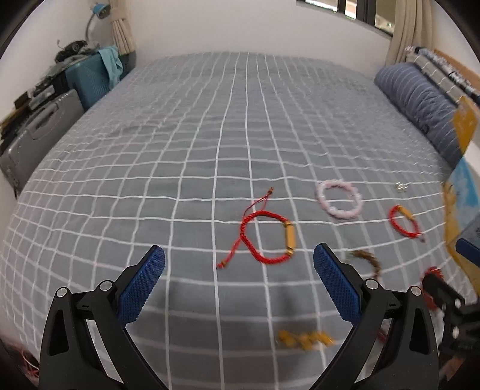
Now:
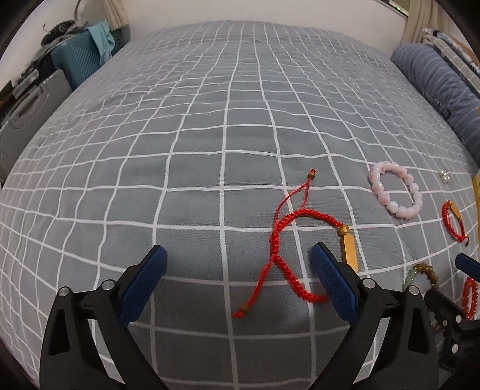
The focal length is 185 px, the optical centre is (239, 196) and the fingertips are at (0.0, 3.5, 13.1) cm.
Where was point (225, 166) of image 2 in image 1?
[216, 186]
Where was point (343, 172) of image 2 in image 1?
[294, 188]
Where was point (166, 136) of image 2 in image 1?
[177, 164]
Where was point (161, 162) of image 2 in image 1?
[174, 182]
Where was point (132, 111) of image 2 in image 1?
[148, 142]
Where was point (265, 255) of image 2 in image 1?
[237, 236]
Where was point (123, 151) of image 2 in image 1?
[146, 173]
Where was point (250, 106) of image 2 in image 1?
[235, 143]
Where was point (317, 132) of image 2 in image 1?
[280, 162]
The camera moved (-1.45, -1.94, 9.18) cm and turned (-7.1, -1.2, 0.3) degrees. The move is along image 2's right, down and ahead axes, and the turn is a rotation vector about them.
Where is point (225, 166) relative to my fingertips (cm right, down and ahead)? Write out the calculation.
Same point in image 1: (216, 186)
Lens distortion: small
Without the rotation = (216, 186) rotated by (7.1, 1.2, -0.3) degrees = (220, 163)
Shift in x = 220 - 225 = -5 px, too small to triangulate
Depth ≈ 15.3 cm
Right of the camera = (x - centre x) · depth / focal length = (225 - 239) · 15.3 / 185 = -1.2 cm
Down from the camera = (y - centre y) · depth / focal length = (166 - 196) · 15.3 / 185 = -2.5 cm
From the fingertips = (right, down, depth) - fingertips = (-1.2, -2.5, 15.3) - (0.0, 3.5, 13.1) = (-1.2, -6.0, 2.2) cm
Between the fingers? no
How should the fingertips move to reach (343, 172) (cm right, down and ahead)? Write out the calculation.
Same point in image 1: (294, 188)
Lens distortion: too large to triangulate
Depth ≈ 14.8 cm
Right of the camera ≈ 9.5 cm
Down from the camera ≈ -2.2 cm
From the fingertips = (right, down, depth) - fingertips = (9.5, -2.2, 14.8) - (0.0, 3.5, 13.1) = (9.5, -5.7, 1.7) cm
Between the fingers? no
